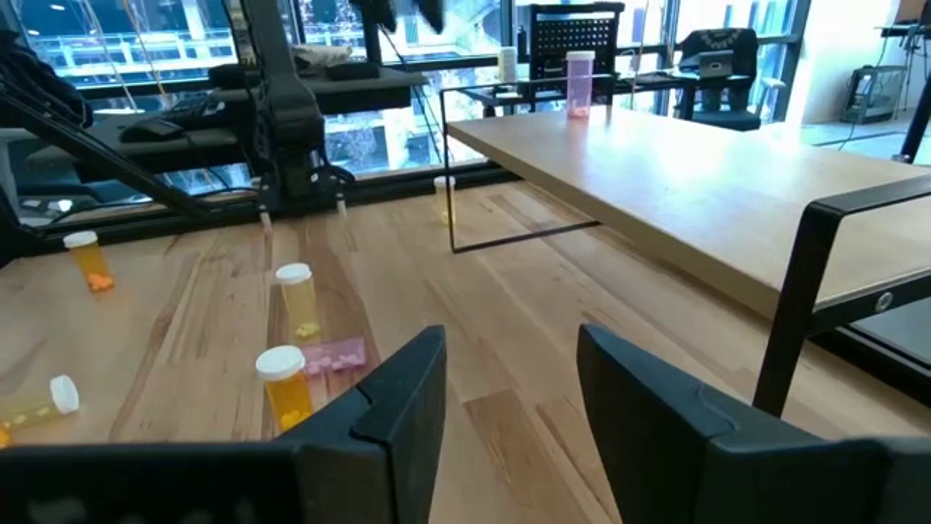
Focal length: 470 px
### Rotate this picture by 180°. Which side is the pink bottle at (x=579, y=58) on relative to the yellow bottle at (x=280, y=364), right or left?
left

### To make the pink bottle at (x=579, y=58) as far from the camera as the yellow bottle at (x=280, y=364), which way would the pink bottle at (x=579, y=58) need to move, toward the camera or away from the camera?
toward the camera

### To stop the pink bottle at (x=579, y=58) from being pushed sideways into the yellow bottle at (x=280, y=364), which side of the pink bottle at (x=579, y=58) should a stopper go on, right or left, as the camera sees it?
left

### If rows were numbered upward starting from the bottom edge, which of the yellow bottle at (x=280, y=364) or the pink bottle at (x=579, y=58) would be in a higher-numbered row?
the pink bottle

